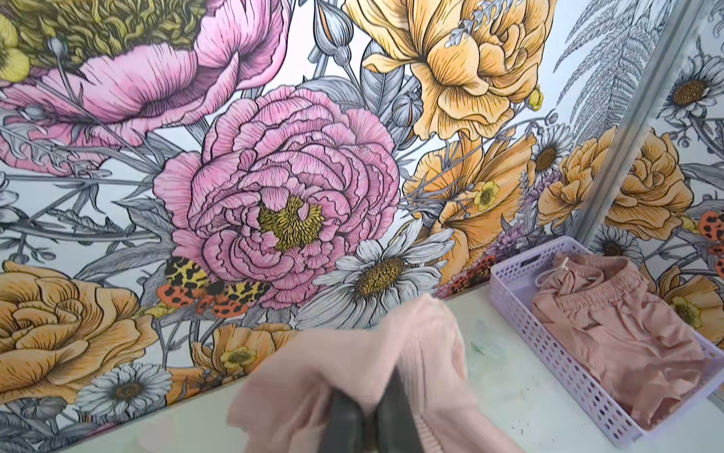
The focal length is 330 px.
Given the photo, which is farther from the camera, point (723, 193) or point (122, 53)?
point (723, 193)

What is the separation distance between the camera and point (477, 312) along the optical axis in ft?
2.44

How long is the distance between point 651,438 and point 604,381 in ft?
0.33

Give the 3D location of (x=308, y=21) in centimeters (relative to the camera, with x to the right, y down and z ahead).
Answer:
(-5.9, -21.6, 35.3)

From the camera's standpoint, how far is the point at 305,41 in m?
0.36

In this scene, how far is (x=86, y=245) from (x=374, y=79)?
1.310 ft

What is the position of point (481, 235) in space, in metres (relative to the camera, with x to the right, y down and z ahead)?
(0.255, 0.014, 0.707)

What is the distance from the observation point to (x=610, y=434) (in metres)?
0.56

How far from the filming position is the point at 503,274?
74.2cm

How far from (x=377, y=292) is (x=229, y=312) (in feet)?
0.89

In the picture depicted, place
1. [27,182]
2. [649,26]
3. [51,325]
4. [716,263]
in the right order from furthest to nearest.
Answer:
[716,263]
[649,26]
[51,325]
[27,182]

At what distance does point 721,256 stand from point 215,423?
95.0cm

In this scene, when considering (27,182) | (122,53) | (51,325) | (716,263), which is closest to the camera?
(122,53)

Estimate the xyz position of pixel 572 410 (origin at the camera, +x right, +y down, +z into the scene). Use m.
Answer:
(0.368, 0.296, 0.602)

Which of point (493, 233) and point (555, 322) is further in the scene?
point (493, 233)

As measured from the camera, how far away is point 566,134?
627mm

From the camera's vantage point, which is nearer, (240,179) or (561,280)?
(240,179)

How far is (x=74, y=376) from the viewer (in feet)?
1.69

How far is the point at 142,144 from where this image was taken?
365 mm

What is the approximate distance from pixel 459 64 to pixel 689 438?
0.69 meters

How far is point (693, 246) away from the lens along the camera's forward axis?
0.65 m

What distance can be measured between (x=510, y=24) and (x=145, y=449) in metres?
0.82

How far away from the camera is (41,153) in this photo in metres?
0.34
